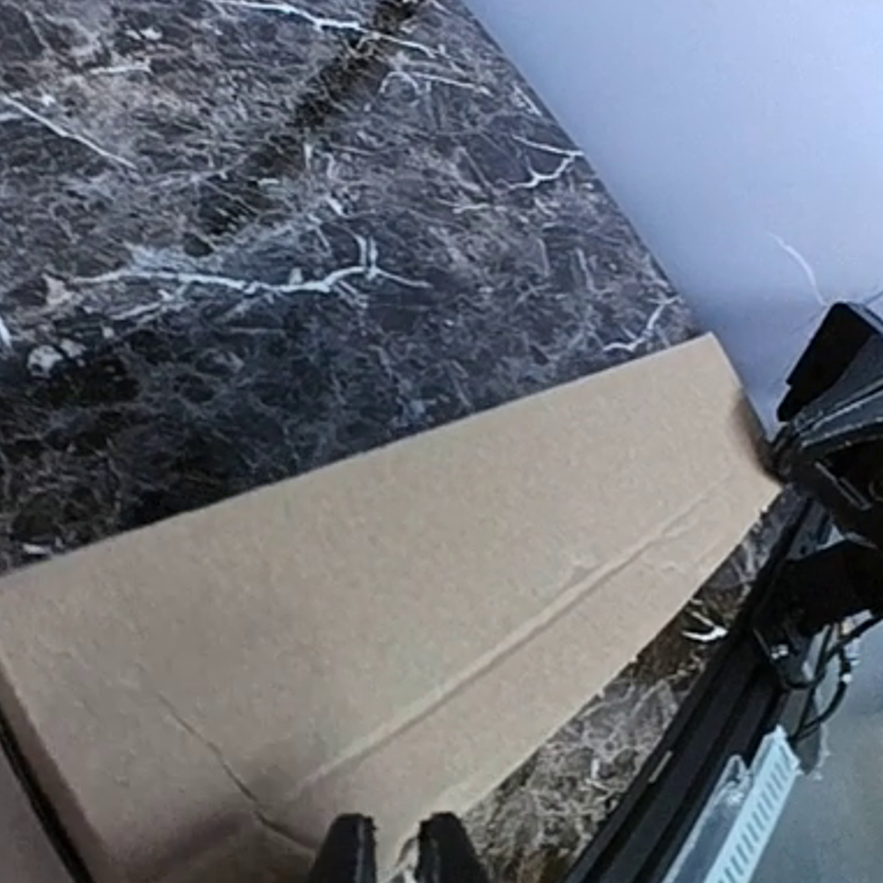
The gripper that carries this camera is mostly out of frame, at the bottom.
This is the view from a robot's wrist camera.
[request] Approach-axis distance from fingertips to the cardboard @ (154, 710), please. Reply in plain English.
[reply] 0.9 cm more.
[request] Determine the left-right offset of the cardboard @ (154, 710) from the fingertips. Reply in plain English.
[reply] 3.2 cm to the left, more or less.
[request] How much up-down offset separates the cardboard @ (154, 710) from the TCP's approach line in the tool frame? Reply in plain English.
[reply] 1.5 cm up in the wrist view.
